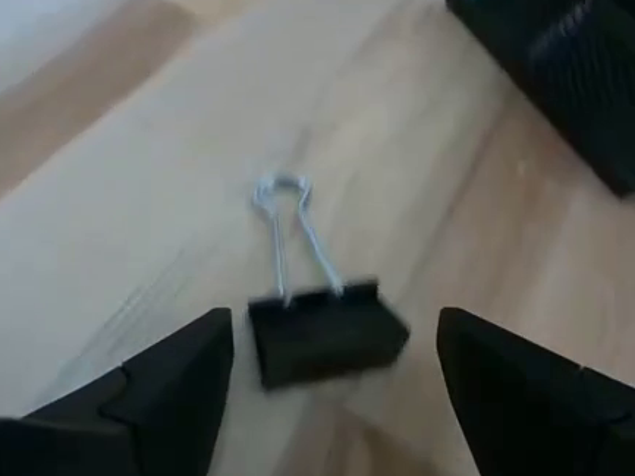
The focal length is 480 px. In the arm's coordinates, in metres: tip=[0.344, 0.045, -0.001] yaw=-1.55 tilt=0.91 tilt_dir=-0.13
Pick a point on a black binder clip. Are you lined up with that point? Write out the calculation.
Black binder clip: pixel (321, 333)
Spot straight below the gripper: (337, 333)
Offset right in the picture ≈ -0.003 m
Offset up in the picture ≈ 0.000 m
Picture right, in the arm's axes = (cos(yaw), sin(yaw)) = (cos(-1.55), sin(-1.55)) = (0.021, -1.000)
Picture up, in the arm's axes = (-sin(yaw), cos(yaw)) = (1.000, 0.021)
Move = offset right × picture right + offset up × picture up = -0.003 × (0.021, -1.000) + 0.000 × (1.000, 0.021) = (0.000, 0.003) m
New position = tip + move = (0.344, 0.045) + (0.000, 0.003) = (0.344, 0.048) m
Distance to move = √(0.000² + 0.003²) = 0.003 m
Lined up (within 0.02 m)? 0.003 < 0.02, so yes
